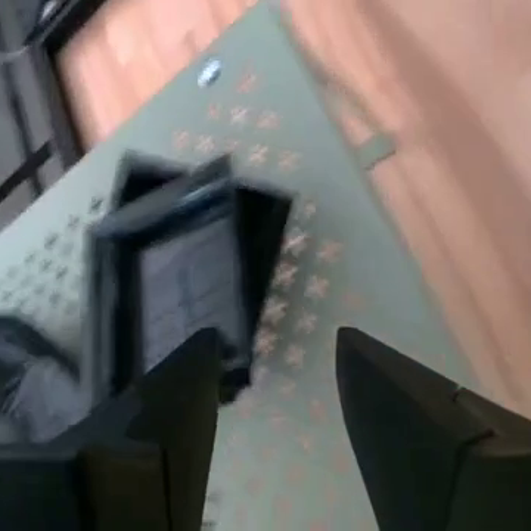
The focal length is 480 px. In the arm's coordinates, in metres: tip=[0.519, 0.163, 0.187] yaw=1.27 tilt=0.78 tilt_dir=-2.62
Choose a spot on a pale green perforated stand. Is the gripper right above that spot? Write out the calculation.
Pale green perforated stand: at (353, 252)
Going straight down, the gripper lands at: (459, 345)
Gap right in the picture ~ 0.005 m, after correcting for the viewing angle (in raw pixels, the point is left of the landing spot)
Gap up in the picture ~ 0.028 m
Picture right, in the arm's axes = (cos(yaw), sin(yaw)) = (cos(1.27), sin(1.27)) = (0.296, 0.955)
Picture up, in the arm's axes = (-sin(yaw), cos(yaw)) = (-0.955, 0.296)
Move = gap right * picture right + gap up * picture up = 0.005 * (0.296, 0.955) + 0.028 * (-0.955, 0.296) = (-0.025, 0.013) m
New position = tip + move = (0.519, 0.163) + (-0.025, 0.013) = (0.494, 0.176) m
Distance to move = sqrt((-0.025)**2 + 0.013**2) = 0.028 m
Lined up (within 0.02 m)? 0.028 >= 0.02, so no
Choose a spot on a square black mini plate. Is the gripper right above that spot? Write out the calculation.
Square black mini plate: at (182, 280)
Going straight down, the gripper lands at: (459, 345)
Gap right in the picture ~ -0.038 m
Gap up in the picture ~ 0.020 m
Picture right, in the arm's axes = (cos(yaw), sin(yaw)) = (cos(1.27), sin(1.27)) = (0.296, 0.955)
Picture up, in the arm's axes = (-sin(yaw), cos(yaw)) = (-0.955, 0.296)
Move = gap right * picture right + gap up * picture up = -0.038 * (0.296, 0.955) + 0.020 * (-0.955, 0.296) = (-0.030, -0.030) m
New position = tip + move = (0.519, 0.163) + (-0.030, -0.030) = (0.489, 0.133) m
Distance to move = sqrt((-0.030)**2 + (-0.030)**2) = 0.042 m
Lined up (within 0.02 m)? 0.042 >= 0.02, so no
